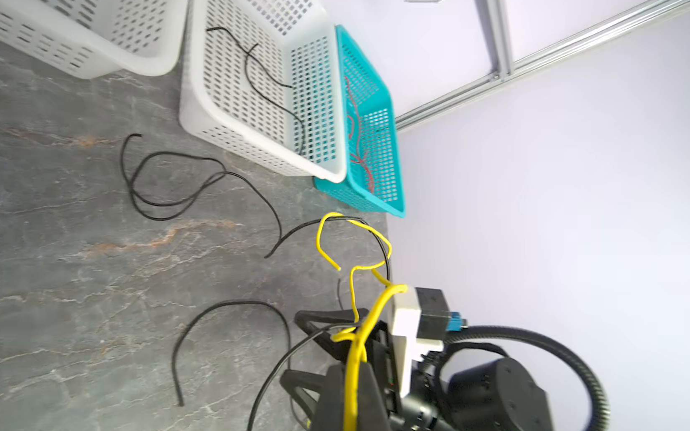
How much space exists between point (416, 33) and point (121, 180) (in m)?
0.660

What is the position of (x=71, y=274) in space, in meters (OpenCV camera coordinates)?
(-0.242, 0.049, 0.246)

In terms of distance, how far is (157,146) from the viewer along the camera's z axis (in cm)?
33.0

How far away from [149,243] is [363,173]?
0.522 meters

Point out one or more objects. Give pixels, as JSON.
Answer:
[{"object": "yellow cable", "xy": [356, 320]}]

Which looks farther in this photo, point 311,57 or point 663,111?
point 663,111

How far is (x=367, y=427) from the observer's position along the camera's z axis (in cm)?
6.6

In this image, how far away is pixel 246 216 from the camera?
1.363 feet

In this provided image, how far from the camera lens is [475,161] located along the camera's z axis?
0.799 m

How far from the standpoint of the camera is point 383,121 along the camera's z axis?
2.507ft

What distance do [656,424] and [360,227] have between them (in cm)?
66.9

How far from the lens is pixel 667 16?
0.628 metres

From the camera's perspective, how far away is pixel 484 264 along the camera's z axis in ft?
2.426

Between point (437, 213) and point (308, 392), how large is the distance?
678 millimetres

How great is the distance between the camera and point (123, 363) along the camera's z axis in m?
0.261

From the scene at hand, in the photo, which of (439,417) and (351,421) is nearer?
(351,421)

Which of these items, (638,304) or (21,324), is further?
(638,304)

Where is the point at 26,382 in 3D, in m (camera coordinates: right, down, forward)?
(-0.244, 0.119, 0.211)
